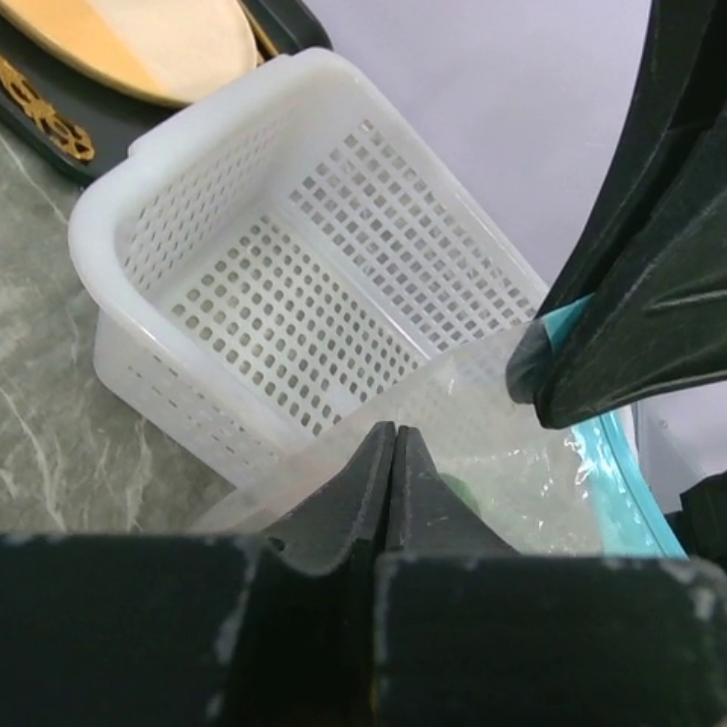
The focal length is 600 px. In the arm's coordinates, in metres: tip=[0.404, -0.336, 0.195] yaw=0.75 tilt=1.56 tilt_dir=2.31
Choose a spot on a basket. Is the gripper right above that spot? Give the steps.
Basket: pixel (280, 250)
Where the gripper would land: (126, 594)
Error right in the picture ≈ 0.025 m
Error up in the picture ≈ 0.229 m
Picture right, in the arm's axes = (cos(yaw), sin(yaw)) = (cos(0.75), sin(0.75)) = (0.732, 0.682)
Picture up, in the arm's axes = (-sin(yaw), cos(yaw)) = (-0.682, 0.732)
Move = error right × picture right + error up × picture up = 0.025 × (0.732, 0.682) + 0.229 × (-0.682, 0.732) = (-0.138, 0.185) m
Goal = tip + move = (0.404, -0.336) + (-0.138, 0.185) = (0.266, -0.151) m
Length of the move = √((-0.138)² + 0.185²) = 0.231 m
Lined up (within 0.02 m)? 0.231 ≥ 0.02, so no
